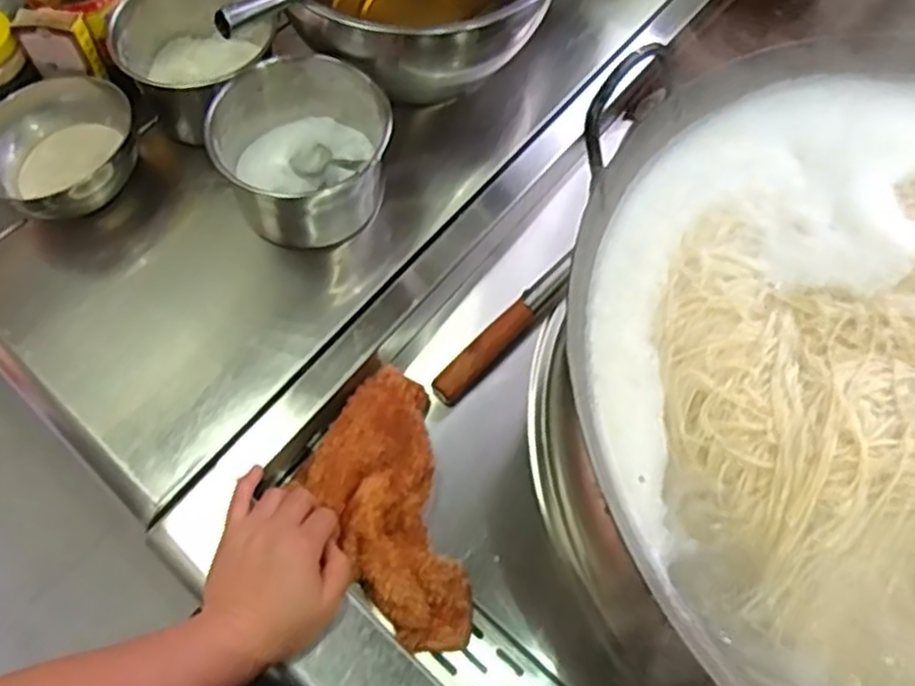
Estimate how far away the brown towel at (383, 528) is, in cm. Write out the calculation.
Edge pixels: (383, 366), (447, 652)
Actual size ~ 22.6 cm
Size in the image = sqrt((447 - 383)**2 + (652 - 366)**2) = 293 px
Focal length ~ 740 px
Distance from the camera = focal length * actual size / size in the image = 740 * 22.6 / 293 = 57.1 cm
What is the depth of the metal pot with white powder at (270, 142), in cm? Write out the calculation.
Edge pixels: (297, 54), (297, 249)
Actual size ~ 17.3 cm
Size in the image = 249 - 54 = 195 px
Distance from the camera = focal length * actual size / size in the image = 740 * 17.3 / 195 = 65.7 cm
